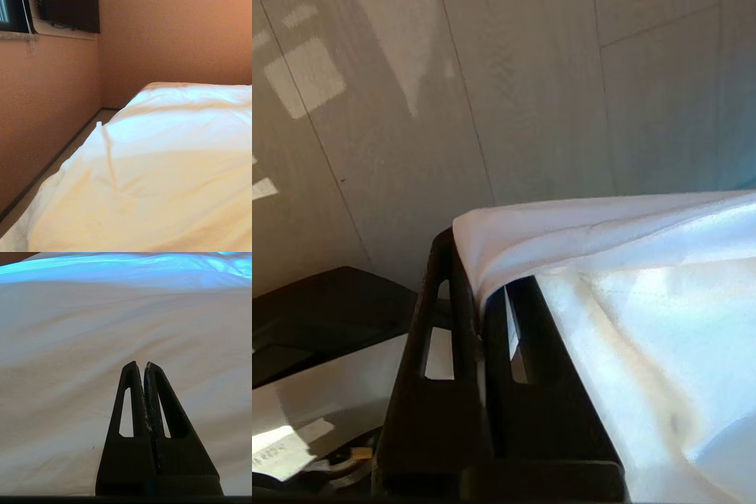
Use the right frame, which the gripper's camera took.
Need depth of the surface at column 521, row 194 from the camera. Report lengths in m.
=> Close to 0.734 m.
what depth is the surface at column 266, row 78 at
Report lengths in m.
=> About 0.532 m.
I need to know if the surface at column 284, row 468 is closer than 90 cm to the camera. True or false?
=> True.
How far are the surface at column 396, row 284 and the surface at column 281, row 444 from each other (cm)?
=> Around 28.1 cm, point to point.
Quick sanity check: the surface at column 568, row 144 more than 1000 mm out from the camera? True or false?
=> False.
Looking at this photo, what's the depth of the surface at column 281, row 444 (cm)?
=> It's roughly 40.9 cm from the lens.
